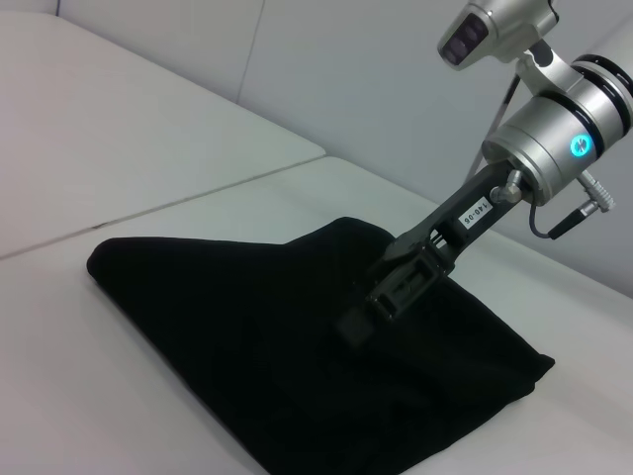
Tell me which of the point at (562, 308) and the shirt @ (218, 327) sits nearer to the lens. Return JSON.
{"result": "shirt @ (218, 327)"}
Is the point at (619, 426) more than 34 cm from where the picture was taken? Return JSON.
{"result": true}
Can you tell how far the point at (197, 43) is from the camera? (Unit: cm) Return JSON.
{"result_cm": 98.2}
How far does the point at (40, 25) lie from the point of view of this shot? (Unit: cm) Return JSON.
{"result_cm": 98.7}
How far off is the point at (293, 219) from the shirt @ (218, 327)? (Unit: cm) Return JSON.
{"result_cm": 23.9}
